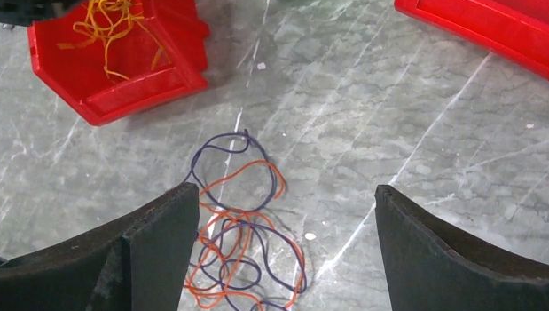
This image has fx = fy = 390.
Please tell me the depth of the knot at (240, 225) as seen from the camera. -> Approx. 322 millimeters.
For this image, is the point at (465, 73) less than 120 millimeters away from the camera? -> No.
I'd like the distance from the camera to the point at (13, 217). -> Approx. 430 millimeters.
Estimate how far from the lens the point at (433, 257) is. -> Approx. 81 millimeters.
Can you tell how far the point at (223, 128) is from the camera? -> Approx. 331 millimeters.
Looking at this photo, what's the depth of the point at (380, 115)? -> Approx. 279 millimeters.
Is the point at (390, 43) at less than 140 millimeters from the camera? -> No.
